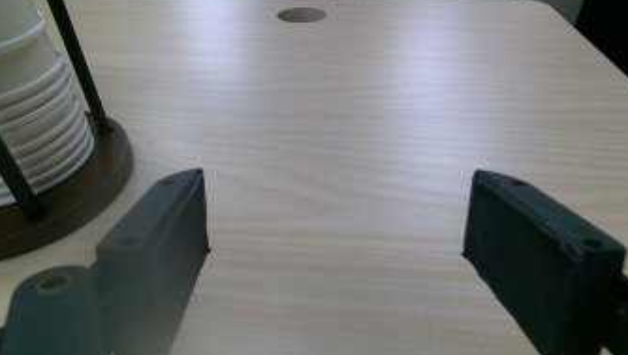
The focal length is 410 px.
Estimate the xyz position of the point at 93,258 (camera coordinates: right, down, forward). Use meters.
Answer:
(-0.089, 0.033, 0.162)

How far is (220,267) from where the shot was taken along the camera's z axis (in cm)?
15.9

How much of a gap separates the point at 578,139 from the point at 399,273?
0.477ft

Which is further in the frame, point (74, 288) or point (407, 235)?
point (407, 235)

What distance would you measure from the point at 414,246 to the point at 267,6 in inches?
13.35

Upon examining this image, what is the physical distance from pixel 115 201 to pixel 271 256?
0.269 feet

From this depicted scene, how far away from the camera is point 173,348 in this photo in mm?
133

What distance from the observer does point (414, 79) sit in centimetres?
28.7

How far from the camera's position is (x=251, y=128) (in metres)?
0.238

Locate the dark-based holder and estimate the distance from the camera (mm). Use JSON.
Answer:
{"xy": [44, 203], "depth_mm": 170}

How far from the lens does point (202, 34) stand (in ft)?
1.183

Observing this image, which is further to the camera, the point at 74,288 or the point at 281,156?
the point at 281,156

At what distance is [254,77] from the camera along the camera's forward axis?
0.951ft

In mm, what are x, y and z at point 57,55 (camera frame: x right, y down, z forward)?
(-115, -55, 177)

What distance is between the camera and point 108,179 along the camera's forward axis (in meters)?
0.185

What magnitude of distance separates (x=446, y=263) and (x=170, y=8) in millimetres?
391

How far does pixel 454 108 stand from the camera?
0.840 ft

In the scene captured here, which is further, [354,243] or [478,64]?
[478,64]
